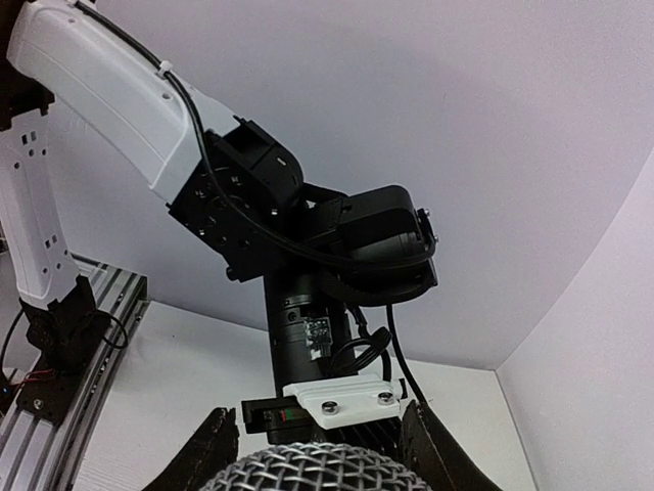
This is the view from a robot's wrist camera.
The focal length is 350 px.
For the log: distance between the spot at pixel (306, 253) and the spot at pixel (346, 163)? [meters] Leave out the unit.
0.265
camera to the spot at pixel (586, 350) longer than camera to the spot at pixel (306, 253)?
yes
please estimate depth for the spot at pixel (330, 296)
[meters] Leave out the unit.
0.220
